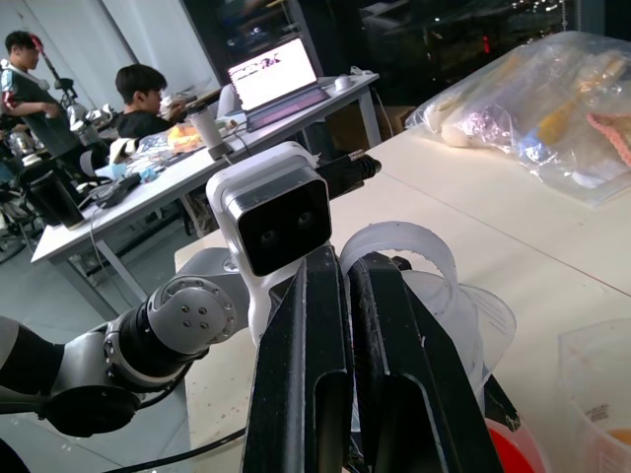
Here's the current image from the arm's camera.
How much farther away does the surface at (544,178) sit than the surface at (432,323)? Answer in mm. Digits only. 419
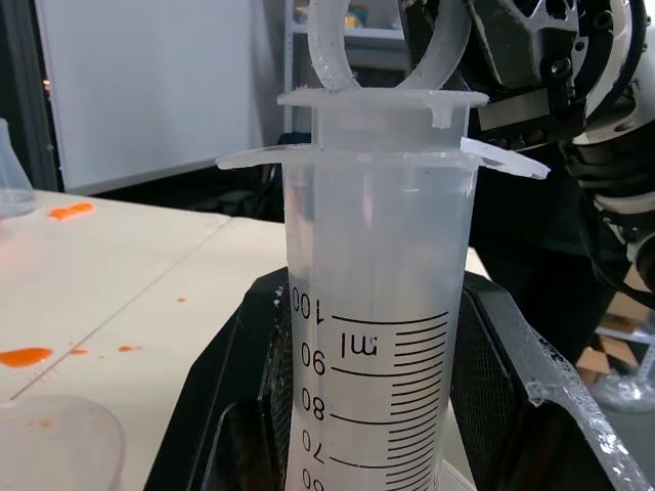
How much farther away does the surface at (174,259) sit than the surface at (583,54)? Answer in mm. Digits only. 378
